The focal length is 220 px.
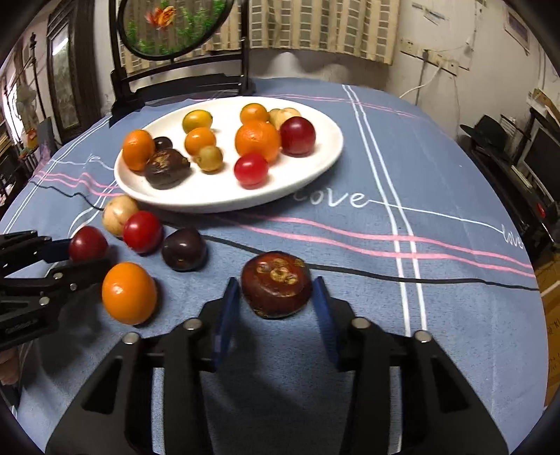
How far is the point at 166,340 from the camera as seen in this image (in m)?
0.065

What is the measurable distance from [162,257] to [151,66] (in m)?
1.262

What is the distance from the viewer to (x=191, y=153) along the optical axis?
202 millimetres

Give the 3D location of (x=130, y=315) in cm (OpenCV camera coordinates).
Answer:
(-8.3, 4.9, 9.4)

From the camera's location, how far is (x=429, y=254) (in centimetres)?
13.5

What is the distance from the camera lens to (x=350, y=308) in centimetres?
9.3

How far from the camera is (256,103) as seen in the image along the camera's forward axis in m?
0.272

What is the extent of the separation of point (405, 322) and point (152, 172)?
0.235 meters

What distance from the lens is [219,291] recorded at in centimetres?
12.8

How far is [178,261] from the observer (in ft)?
0.420

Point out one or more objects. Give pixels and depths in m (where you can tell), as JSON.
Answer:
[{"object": "brown water chestnut", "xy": [276, 286]}, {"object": "blue tablecloth", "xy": [420, 174], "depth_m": 0.202}]

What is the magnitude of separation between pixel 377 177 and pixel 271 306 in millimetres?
166

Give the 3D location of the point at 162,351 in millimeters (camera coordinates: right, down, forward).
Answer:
(-45, 48, 65)

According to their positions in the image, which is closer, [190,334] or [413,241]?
[190,334]

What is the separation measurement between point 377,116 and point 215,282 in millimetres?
357

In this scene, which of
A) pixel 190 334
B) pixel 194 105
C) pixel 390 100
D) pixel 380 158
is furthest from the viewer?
pixel 390 100

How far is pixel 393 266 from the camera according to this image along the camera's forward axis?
134mm

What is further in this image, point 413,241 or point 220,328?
point 413,241
